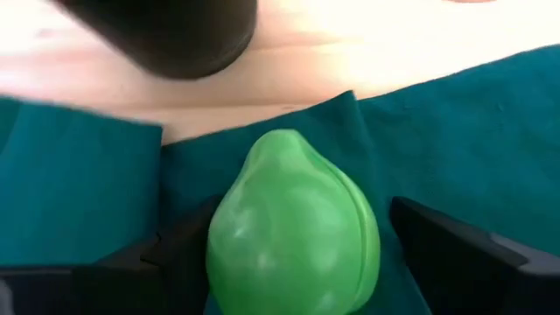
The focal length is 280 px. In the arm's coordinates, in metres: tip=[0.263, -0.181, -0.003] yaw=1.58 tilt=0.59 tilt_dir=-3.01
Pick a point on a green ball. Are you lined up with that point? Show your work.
Green ball: pixel (293, 236)
Spot straight below the gripper: (304, 208)
Offset right in the picture ≈ -0.003 m
Offset up in the picture ≈ -0.010 m
Picture right, in the arm's axes = (cos(yaw), sin(yaw)) = (cos(1.58), sin(1.58)) = (-0.009, 1.000)
Picture up, in the arm's axes = (-sin(yaw), cos(yaw)) = (-1.000, -0.009)
Move = offset right * picture right + offset up * picture up = -0.003 * (-0.009, 1.000) + (-0.010) * (-1.000, -0.009) = (0.010, -0.003) m
New position = tip + move = (0.263, -0.181) + (0.010, -0.003) = (0.273, -0.184) m
Distance to move = sqrt(0.010^2 + (-0.003)^2) = 0.010 m
Lined up (within 0.02 m)? 0.010 < 0.02, so yes
